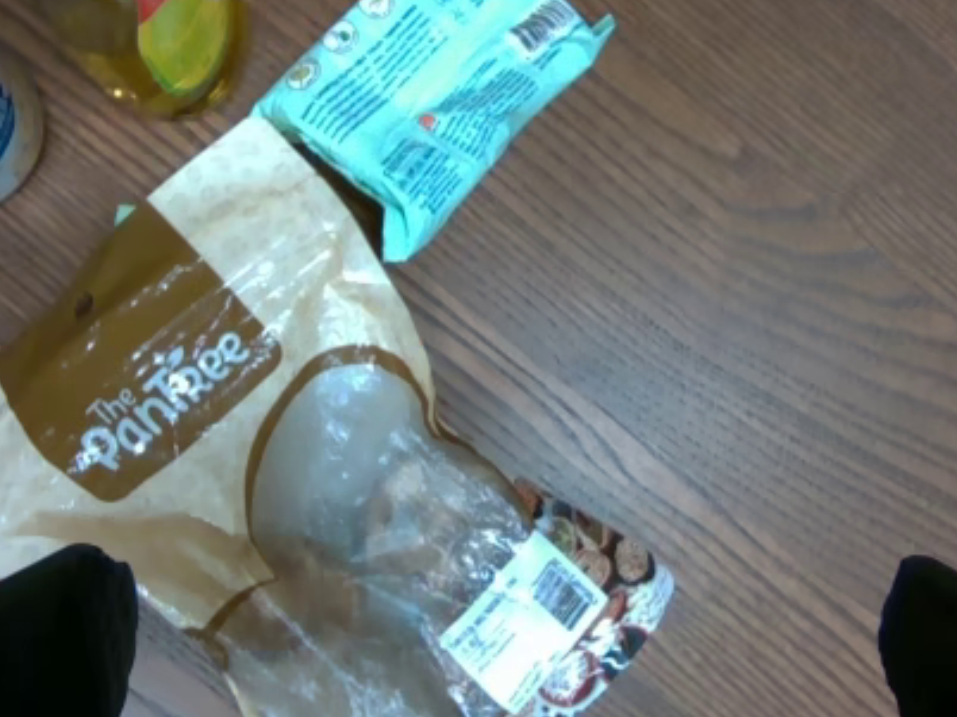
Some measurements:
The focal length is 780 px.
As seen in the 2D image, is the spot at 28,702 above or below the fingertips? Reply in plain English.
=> The spot at 28,702 appears below the fingertips in the 2D image.
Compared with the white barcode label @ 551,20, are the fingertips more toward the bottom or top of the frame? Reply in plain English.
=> The fingertips are closer to the bottom edge than the white barcode label @ 551,20.
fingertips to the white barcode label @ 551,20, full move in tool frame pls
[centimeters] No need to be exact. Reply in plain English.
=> Getting the fingertips onto the white barcode label @ 551,20 requires moving 2 cm right, 5 cm up and 23 cm forward.
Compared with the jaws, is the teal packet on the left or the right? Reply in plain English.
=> Relative to the gripper, the teal packet is on the left.
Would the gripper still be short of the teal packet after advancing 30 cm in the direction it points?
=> No.
